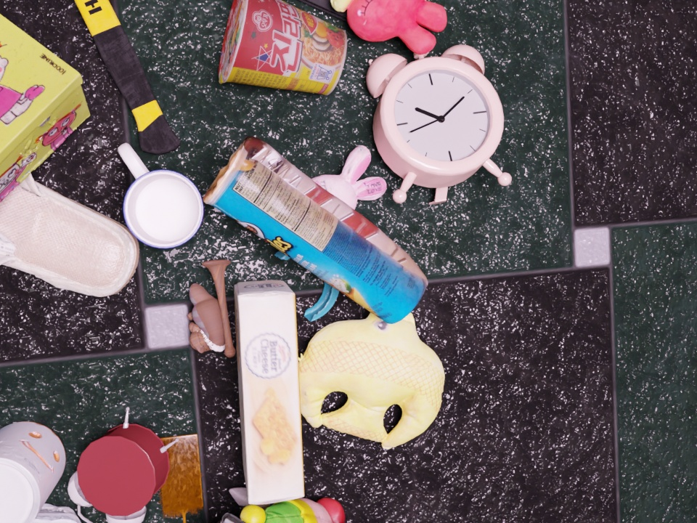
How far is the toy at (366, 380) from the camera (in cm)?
72.4
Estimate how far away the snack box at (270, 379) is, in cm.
68.4
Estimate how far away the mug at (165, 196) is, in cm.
66.5
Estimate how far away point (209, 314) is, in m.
0.678
